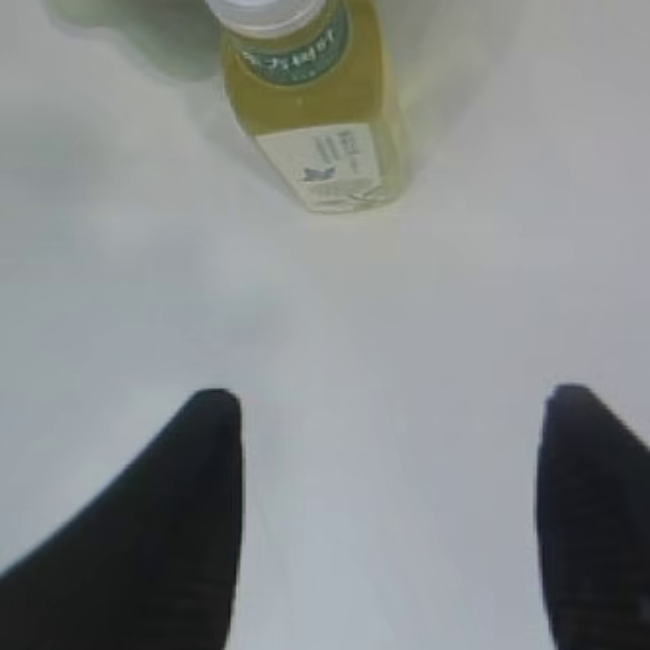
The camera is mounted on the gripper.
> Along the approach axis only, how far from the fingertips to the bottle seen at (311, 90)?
22.9 centimeters more.
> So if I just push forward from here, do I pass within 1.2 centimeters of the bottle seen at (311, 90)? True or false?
false
